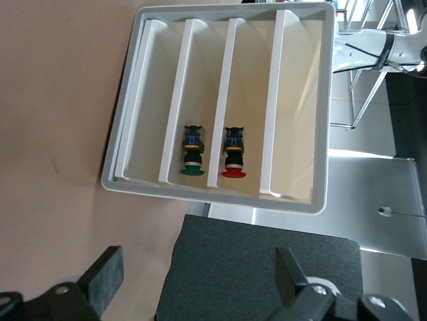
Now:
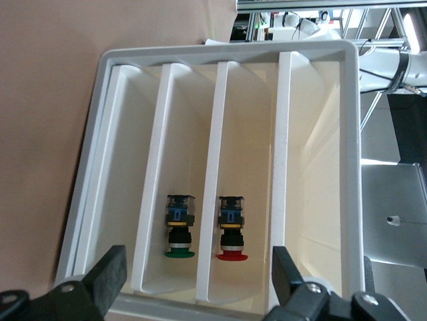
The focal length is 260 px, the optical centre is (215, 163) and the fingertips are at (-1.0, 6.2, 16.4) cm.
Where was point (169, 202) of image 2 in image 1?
[185, 131]
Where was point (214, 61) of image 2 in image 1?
[226, 18]
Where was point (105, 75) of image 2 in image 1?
[139, 27]
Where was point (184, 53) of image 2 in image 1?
[203, 10]
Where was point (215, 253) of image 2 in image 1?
[220, 171]
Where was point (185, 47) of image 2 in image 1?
[203, 6]
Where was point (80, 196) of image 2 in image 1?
[120, 119]
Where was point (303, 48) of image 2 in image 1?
[294, 8]
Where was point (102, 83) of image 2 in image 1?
[137, 35]
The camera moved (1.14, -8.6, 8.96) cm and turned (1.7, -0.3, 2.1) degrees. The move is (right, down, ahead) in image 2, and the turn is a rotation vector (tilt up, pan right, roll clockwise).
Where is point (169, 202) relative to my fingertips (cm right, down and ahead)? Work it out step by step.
In image 1: (185, 131)
Lens distortion: small
With the camera's turn undone = (185, 131) rotated by (-1.7, 0.3, -2.1) degrees = (185, 140)
Parallax in y = 140 - 202 = -62 px
Pixels from centre = 140 - 163 = -23 px
Depth = (focal length * move down - pixels from centre * move ahead) / parallax = (260 * (-8.6) - (-23) * 8.96) / (-62) = (-2236 - (-206.08)) / (-62) = -2029.92 / (-62) = 32.7 cm
Right of the camera = (x - centre x) * depth / focal length = (169 - 215) * 32.7 / 260 = -5.8 cm
Down from the camera = (y - centre y) * depth / focal length = (202 - 163) * 32.7 / 260 = 4.9 cm
Offset = (right, down, depth) - fingertips = (-5.8, 4.9, 32.7) - (-1.0, 6.2, 16.4) = (-4.8, -1.3, 16.3) cm
Would closing now pinch that exact spot? no
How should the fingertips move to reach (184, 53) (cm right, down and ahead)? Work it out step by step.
In image 1: (203, 10)
Lens distortion: small, but the point shifts too little to triangulate reliably
Depth ≈ 29.1 cm
Right of the camera = (x - centre x) * depth / focal length = (184 - 215) * 29.1 / 260 = -3.5 cm
Down from the camera = (y - centre y) * depth / focal length = (53 - 163) * 29.1 / 260 = -12.3 cm
Offset = (right, down, depth) - fingertips = (-3.5, -12.3, 29.1) - (-1.0, 6.2, 16.4) = (-2.5, -18.5, 12.7) cm
Would closing now pinch that exact spot? no
